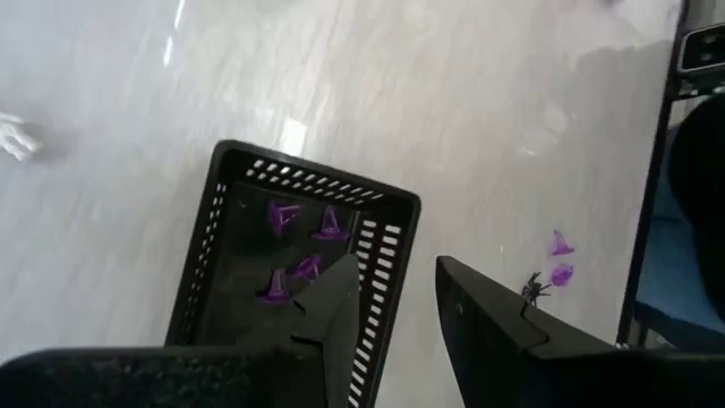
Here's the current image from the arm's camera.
> Which side of the purple cone at pixel (562, 272), right or left in the image, would need padding to protect it from a sideways knock against the white skeleton at pixel (18, 143)?
left
> If the white skeleton at pixel (18, 143) were perfectly sharp in this shot, would any blur on the purple cone at pixel (562, 272) come from it being in front of the focus or behind the focus?
behind the focus
> In standard pixel coordinates, does the purple cone at pixel (562, 272) have a larger x-coordinate than the white skeleton at pixel (18, 143)?
yes
